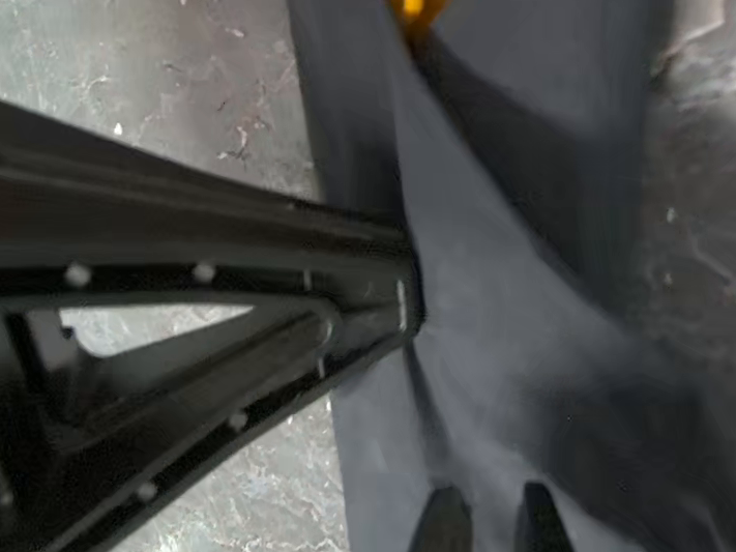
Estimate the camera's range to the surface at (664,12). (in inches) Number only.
3.2
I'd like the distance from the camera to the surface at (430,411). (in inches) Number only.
5.0
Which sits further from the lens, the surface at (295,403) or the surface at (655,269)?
surface at (295,403)
